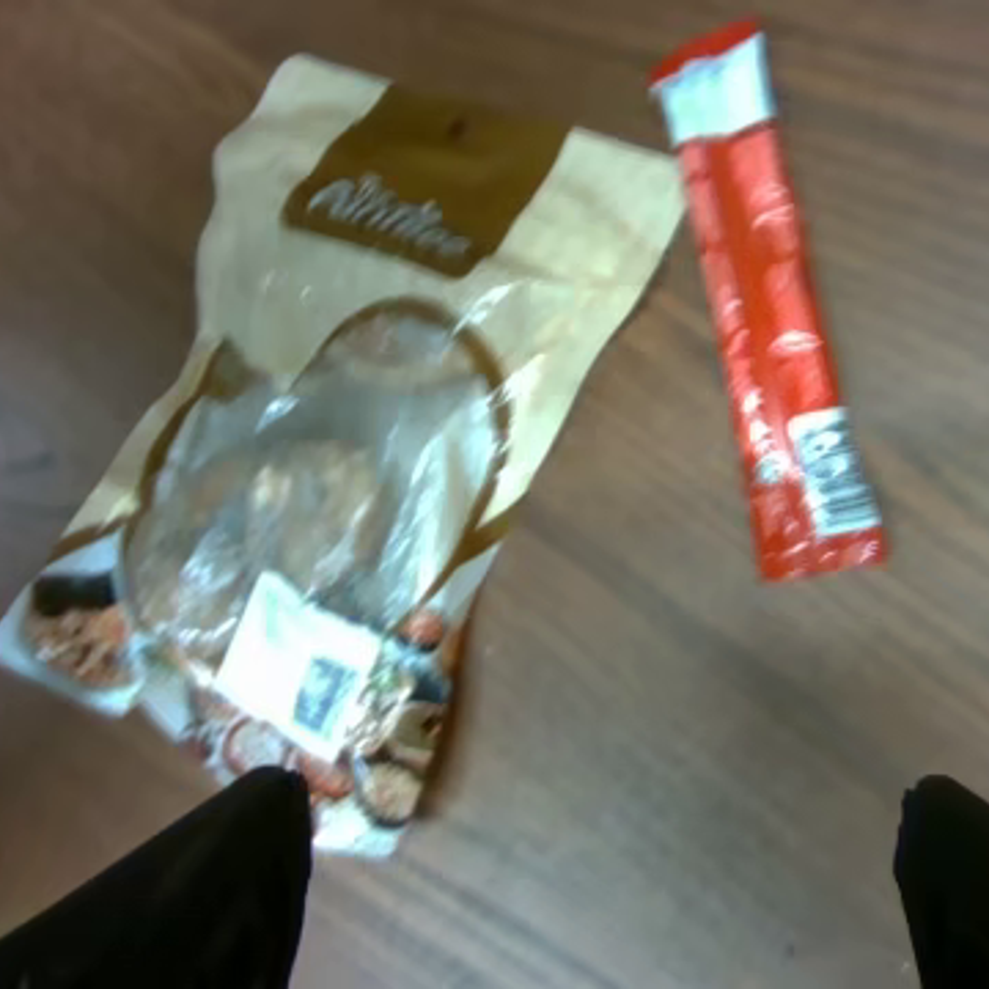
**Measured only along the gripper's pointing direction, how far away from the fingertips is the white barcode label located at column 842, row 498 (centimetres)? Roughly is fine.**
14 cm.

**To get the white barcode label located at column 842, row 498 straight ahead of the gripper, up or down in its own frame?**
It's down.

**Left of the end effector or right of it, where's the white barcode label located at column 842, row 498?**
Pretty sure it's right.

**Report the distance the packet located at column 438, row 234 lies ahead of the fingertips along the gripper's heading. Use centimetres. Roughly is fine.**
The packet located at column 438, row 234 is 19 cm ahead.

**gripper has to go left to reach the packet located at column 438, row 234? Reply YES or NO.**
YES

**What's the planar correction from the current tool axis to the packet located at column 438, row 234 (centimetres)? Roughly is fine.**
Move 5 cm to the left and 3 cm up.

